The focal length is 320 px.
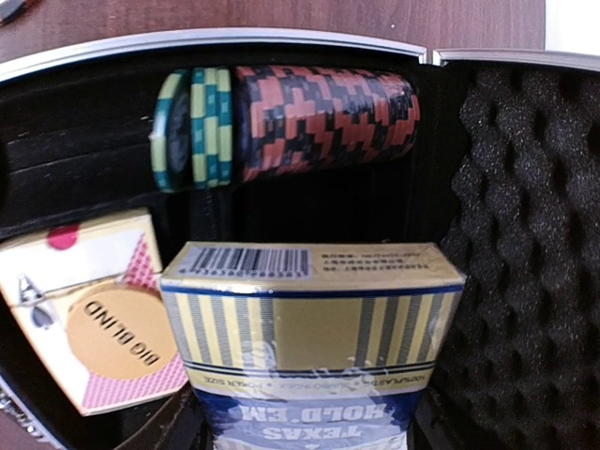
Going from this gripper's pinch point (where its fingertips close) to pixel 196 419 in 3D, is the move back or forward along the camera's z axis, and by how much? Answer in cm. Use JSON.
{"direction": "back", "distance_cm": 1.8}

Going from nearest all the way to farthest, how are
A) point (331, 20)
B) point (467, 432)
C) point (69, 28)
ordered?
point (467, 432), point (69, 28), point (331, 20)

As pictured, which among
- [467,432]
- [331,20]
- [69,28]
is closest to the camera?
[467,432]

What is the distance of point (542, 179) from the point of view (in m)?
0.095

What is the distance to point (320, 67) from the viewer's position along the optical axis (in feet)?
0.338

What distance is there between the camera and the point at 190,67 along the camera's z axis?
8.5 centimetres

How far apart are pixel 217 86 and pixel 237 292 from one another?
57 mm

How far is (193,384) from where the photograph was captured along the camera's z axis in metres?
0.070

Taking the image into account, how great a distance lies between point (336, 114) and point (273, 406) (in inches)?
3.44

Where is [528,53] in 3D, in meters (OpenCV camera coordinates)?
(0.074, -0.056, 0.077)

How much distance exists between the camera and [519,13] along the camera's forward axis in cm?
19.5

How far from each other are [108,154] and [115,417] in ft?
0.466

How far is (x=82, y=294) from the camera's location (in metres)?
0.092

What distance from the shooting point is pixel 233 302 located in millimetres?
61

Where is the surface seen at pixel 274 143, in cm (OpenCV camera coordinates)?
(-0.9, -2.3, 9.2)

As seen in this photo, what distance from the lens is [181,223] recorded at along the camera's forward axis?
116 millimetres

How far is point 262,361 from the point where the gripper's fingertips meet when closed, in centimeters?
3.7

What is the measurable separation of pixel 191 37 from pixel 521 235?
13.8cm

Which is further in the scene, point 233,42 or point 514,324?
point 514,324

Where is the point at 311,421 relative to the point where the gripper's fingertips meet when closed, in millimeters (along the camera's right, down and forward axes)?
(0, -1, -18)

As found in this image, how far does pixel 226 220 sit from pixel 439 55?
114mm

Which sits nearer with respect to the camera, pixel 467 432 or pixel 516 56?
pixel 467 432

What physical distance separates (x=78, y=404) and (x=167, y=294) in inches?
4.37

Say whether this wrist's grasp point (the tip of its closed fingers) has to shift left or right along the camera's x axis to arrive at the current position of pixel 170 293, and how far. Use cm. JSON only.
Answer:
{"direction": "left", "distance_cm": 2.9}

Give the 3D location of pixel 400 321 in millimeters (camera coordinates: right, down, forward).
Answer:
(20, 21, 63)

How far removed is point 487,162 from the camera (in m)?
0.121
